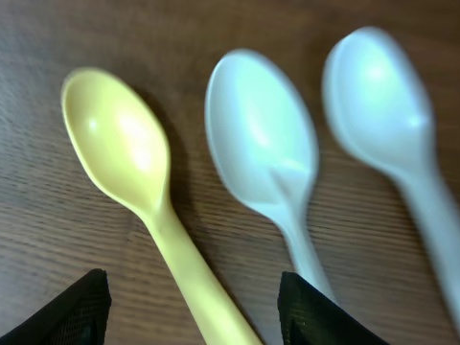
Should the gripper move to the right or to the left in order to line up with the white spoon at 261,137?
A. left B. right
B
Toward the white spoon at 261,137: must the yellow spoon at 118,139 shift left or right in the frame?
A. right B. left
A
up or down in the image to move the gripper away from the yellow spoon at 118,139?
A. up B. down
B
